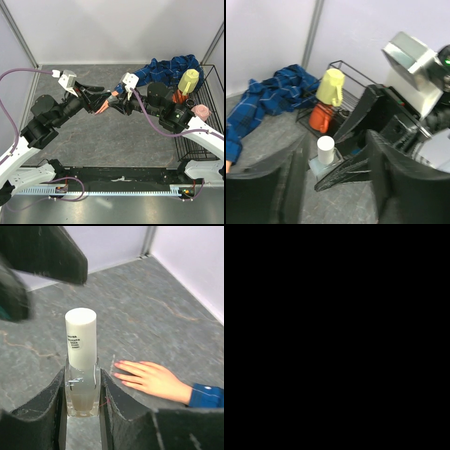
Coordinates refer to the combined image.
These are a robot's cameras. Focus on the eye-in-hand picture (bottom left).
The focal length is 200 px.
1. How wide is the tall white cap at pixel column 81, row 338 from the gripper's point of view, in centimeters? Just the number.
1.5
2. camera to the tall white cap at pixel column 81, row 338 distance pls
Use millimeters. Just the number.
96
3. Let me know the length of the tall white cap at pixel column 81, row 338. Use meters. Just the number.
0.033
